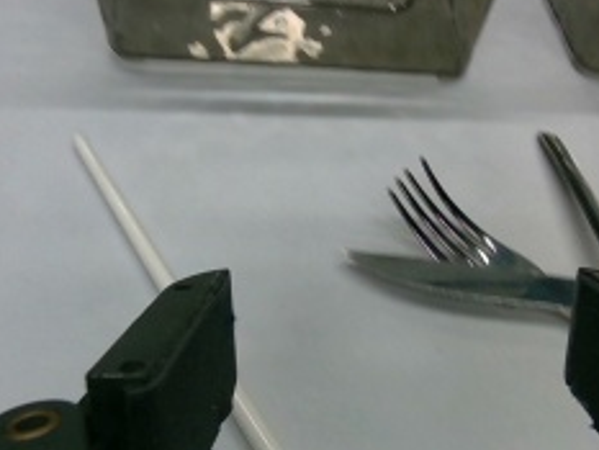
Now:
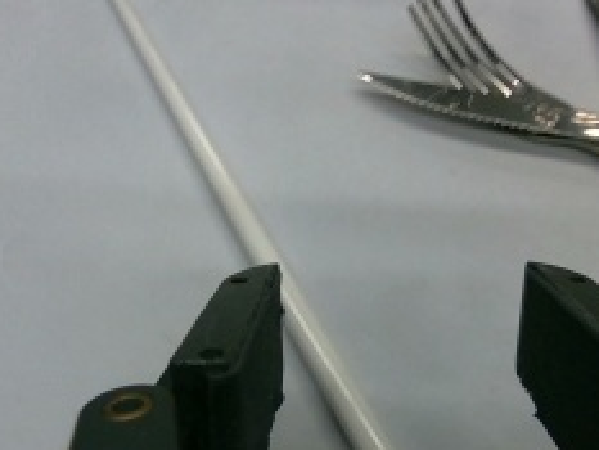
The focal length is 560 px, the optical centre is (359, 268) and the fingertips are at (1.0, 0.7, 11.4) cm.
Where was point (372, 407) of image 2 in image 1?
out of view
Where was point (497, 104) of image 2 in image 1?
[474, 278]
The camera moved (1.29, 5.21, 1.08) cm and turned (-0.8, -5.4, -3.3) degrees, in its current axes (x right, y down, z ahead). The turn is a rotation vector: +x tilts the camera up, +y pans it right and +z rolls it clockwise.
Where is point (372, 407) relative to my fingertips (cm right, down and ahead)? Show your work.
Match in image 1: out of view, so can't triangulate
Depth ≈ 12.3 cm
Right of the camera = (x - centre x) * depth / focal length = (372 - 359) * 12.3 / 560 = 0.3 cm
Down from the camera = (y - centre y) * depth / focal length = (407 - 268) * 12.3 / 560 = 3.1 cm
Offset = (right, down, depth) - fingertips = (0.3, 3.1, 12.3) - (1.0, 0.7, 11.4) = (-0.7, 2.4, 0.9) cm
Between the fingers? no
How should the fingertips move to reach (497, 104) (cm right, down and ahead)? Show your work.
Match in image 1: (474, 278)
Lens distortion: small
Without the rotation = (474, 278) rotated by (0.8, 5.4, 3.3) degrees = (530, 279)
Disparity in y = 279 - 104 = 175 px
Pixels from centre = 279 - 268 = 11 px
Depth = (focal length * move down - pixels from centre * move ahead) / disparity = (560 * 5.21 - 11 * 1.08) / 175 = (2917.6 - 11.88) / 175 = 2905.72 / 175 = 16.6 cm
Right of the camera = (x - centre x) * depth / focal length = (497 - 359) * 16.6 / 560 = 4.1 cm
Down from the camera = (y - centre y) * depth / focal length = (104 - 268) * 16.6 / 560 = -4.9 cm
Offset = (right, down, depth) - fingertips = (4.1, -4.9, 16.6) - (1.0, 0.7, 11.4) = (3.1, -5.6, 5.2) cm
Between the fingers? no
